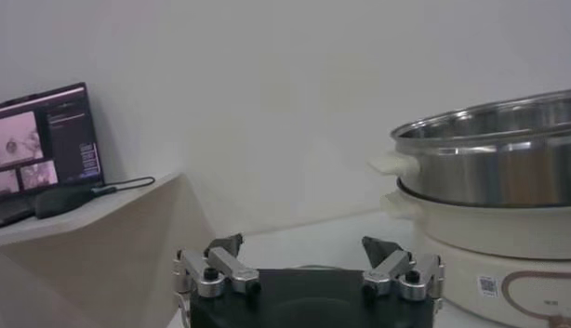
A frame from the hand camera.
Estimate the true distance between the spot at pixel (256, 116) and the spot at pixel (544, 9). I need it in m.
approximately 0.645 metres
how far away is the spot at pixel (447, 317) from the camera in this shot
I need it in m.
approximately 0.362 metres
Can you measure the spot at pixel (447, 317) to the spot at pixel (364, 55)? I need it in m.
approximately 0.527 metres
